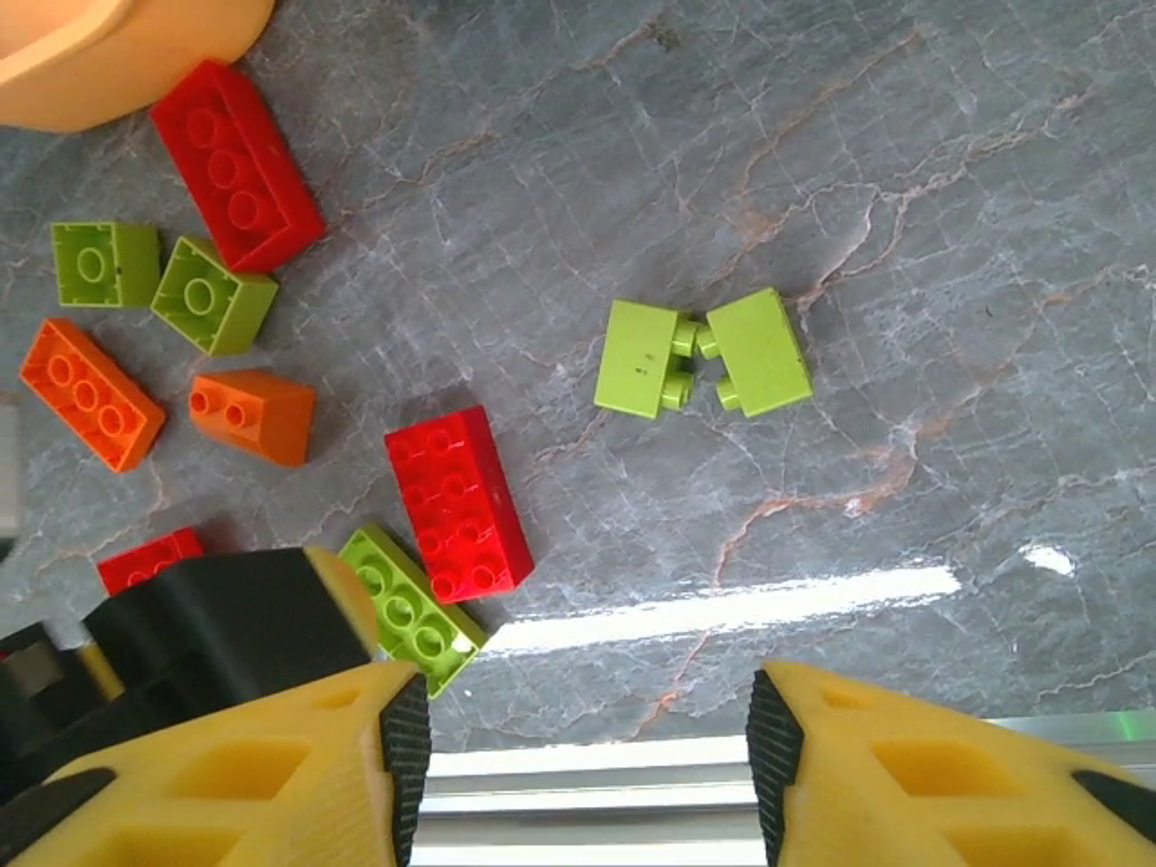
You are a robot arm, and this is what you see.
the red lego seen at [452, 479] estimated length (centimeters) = 6.2
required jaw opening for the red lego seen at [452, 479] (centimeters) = 3.5
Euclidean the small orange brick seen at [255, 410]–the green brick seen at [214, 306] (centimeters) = 4.2
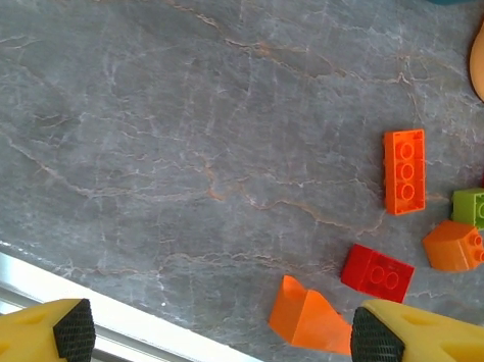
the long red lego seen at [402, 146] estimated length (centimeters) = 6.3
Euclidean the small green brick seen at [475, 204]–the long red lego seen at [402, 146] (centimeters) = 8.6
